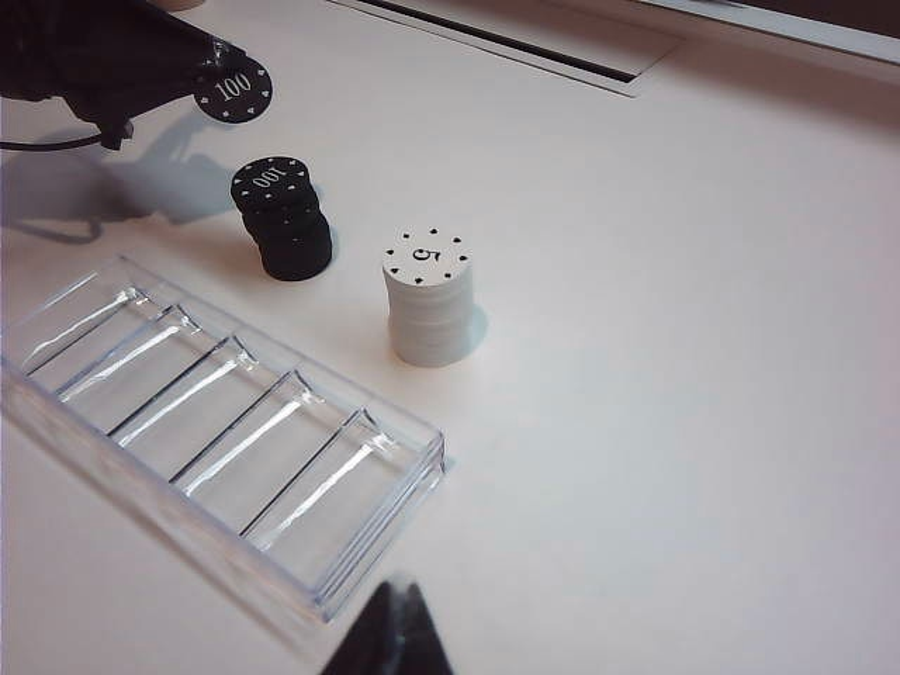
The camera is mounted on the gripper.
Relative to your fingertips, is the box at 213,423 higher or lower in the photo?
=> Higher
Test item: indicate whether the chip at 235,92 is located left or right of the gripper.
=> left
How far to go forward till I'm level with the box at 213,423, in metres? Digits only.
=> 0.162
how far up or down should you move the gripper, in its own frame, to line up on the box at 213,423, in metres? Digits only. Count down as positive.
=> 0.104
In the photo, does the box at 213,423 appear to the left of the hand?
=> Yes
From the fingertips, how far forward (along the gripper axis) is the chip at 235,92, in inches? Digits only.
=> 10.9
